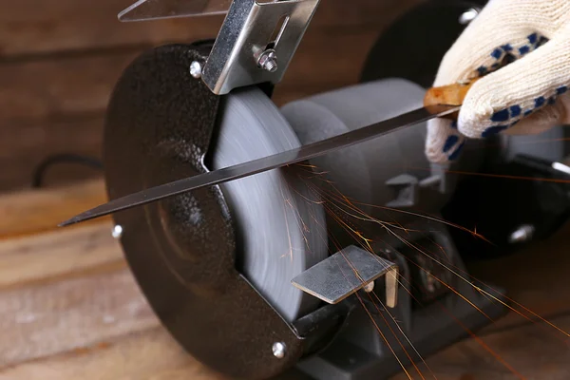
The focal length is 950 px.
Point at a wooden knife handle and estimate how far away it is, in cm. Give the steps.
Location: (447, 96)
Opposite edges: (424, 103), (478, 78)
Apparent size = sqrt((478 - 424)^2 + (103 - 78)^2) = 60 px
Actual size ≈ 3.7 cm
Distance from the camera = focal length * actual size / apparent size = 950 * 3.7 / 60 = 58.6 cm
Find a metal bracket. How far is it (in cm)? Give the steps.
Location: (349, 275)
Opposite edges: (291, 281), (397, 273)
Apparent size = sqrt((397 - 291)^2 + (281 - 273)^2) = 106 px
Actual size ≈ 6.1 cm
Distance from the camera = focal length * actual size / apparent size = 950 * 6.1 / 106 = 54.7 cm
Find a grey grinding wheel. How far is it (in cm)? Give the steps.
Location: (269, 202)
Opposite edges: (242, 90), (297, 316)
Apparent size = sqrt((297 - 242)^2 + (316 - 90)^2) = 233 px
Actual size ≈ 13.8 cm
Distance from the camera = focal length * actual size / apparent size = 950 * 13.8 / 233 = 56.3 cm
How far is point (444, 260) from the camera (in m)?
0.642
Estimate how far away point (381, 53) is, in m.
0.781
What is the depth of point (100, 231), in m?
0.849
